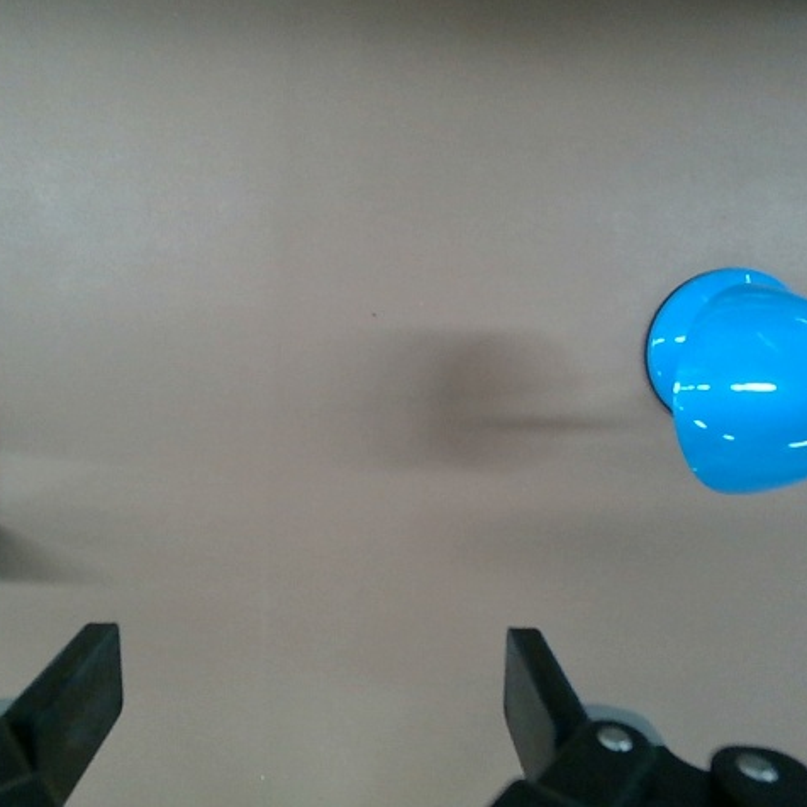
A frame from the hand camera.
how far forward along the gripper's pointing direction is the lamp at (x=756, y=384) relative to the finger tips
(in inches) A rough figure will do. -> Around 7 inches
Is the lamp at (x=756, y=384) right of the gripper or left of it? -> Right
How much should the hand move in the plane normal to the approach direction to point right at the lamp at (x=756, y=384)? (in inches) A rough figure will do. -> Right by 8 inches and up by 2 inches
